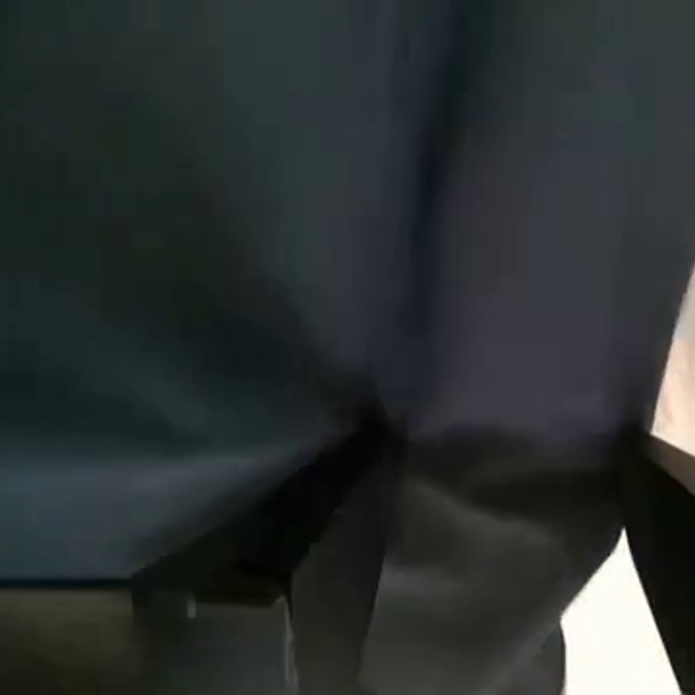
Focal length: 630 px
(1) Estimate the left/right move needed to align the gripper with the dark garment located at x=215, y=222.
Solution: 0.046 metres left
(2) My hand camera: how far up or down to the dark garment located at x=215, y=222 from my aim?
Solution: 0.040 metres up
